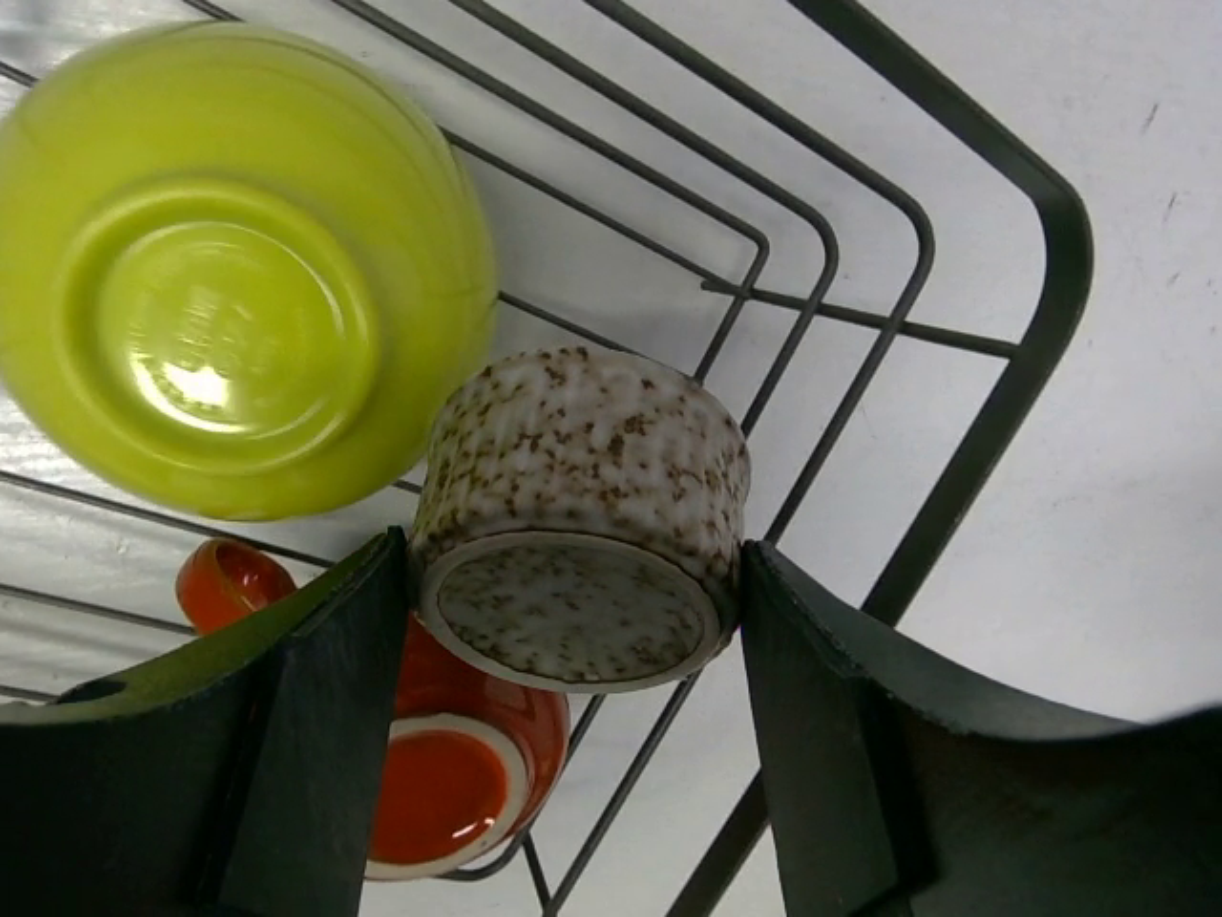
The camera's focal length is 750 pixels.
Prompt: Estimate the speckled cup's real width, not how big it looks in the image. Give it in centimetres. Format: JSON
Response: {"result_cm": 5.7}

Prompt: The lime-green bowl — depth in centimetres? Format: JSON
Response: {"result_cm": 12.9}

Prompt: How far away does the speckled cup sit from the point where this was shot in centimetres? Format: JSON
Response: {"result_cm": 11.8}

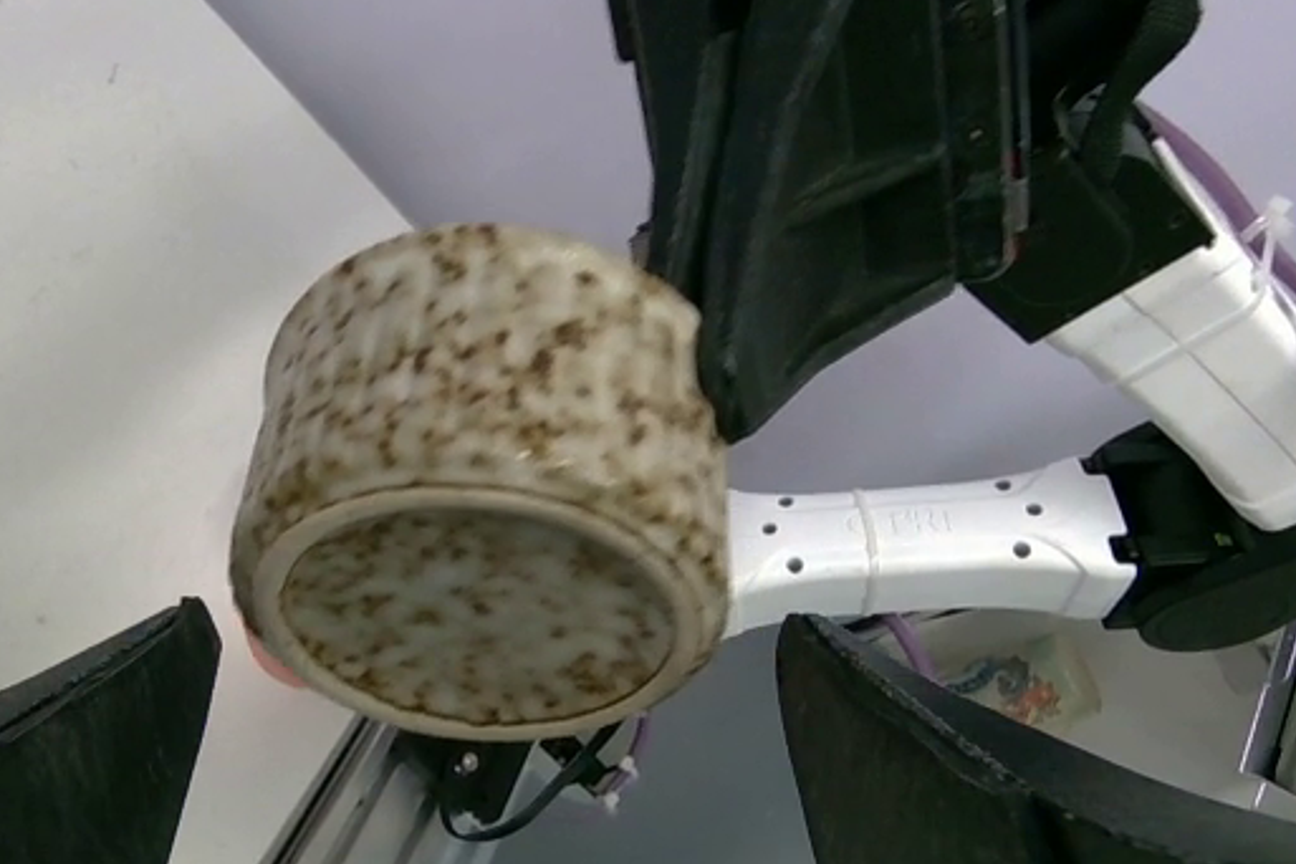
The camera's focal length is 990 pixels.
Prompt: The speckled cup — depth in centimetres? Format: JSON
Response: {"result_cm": 11.4}

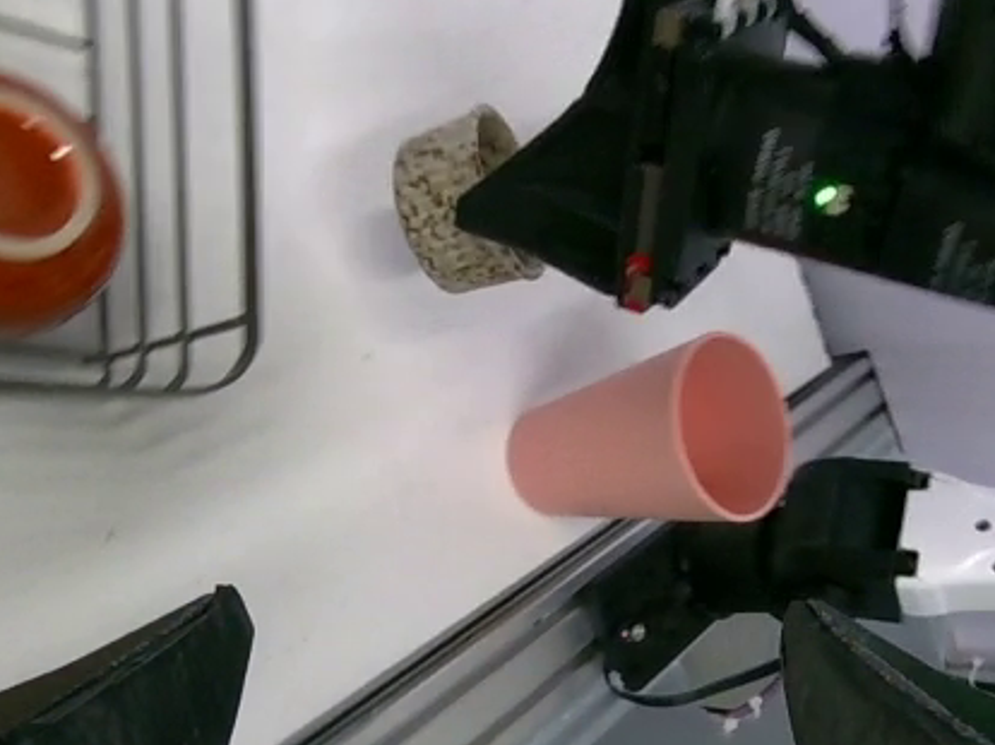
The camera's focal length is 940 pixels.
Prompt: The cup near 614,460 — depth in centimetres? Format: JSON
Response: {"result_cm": 44.0}

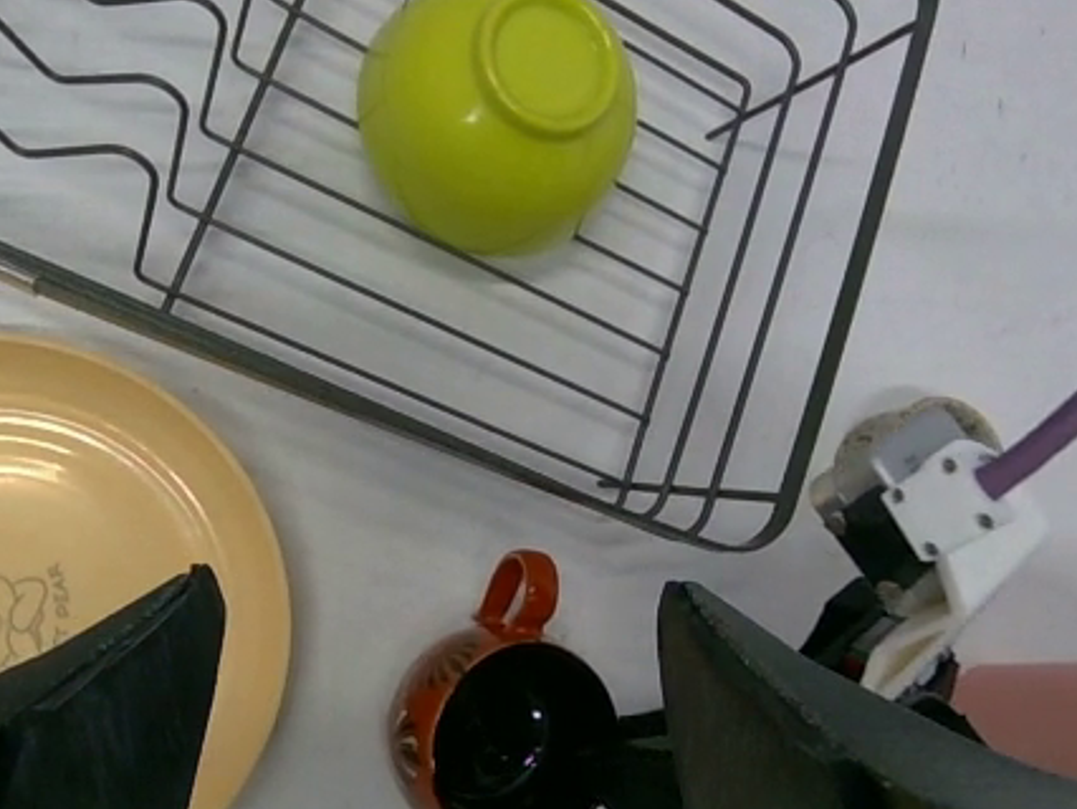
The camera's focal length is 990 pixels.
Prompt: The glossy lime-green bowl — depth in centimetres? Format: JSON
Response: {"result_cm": 33.6}

